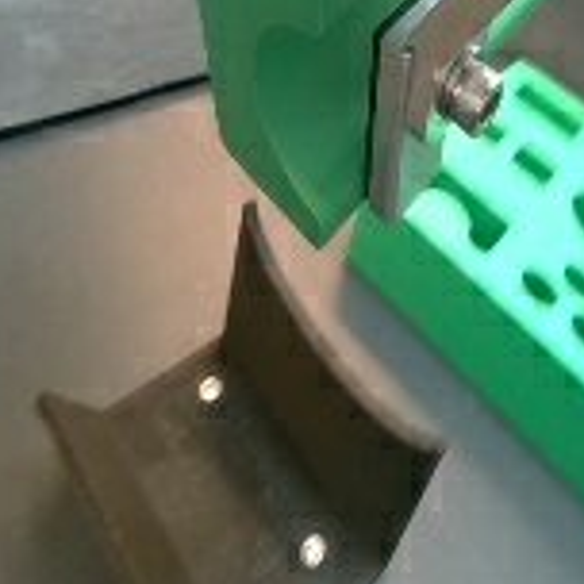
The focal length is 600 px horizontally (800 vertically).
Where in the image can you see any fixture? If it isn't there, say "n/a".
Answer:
(243, 497)
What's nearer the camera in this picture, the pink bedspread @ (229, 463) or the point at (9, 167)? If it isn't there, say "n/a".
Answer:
n/a
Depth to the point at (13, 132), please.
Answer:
14.9 in
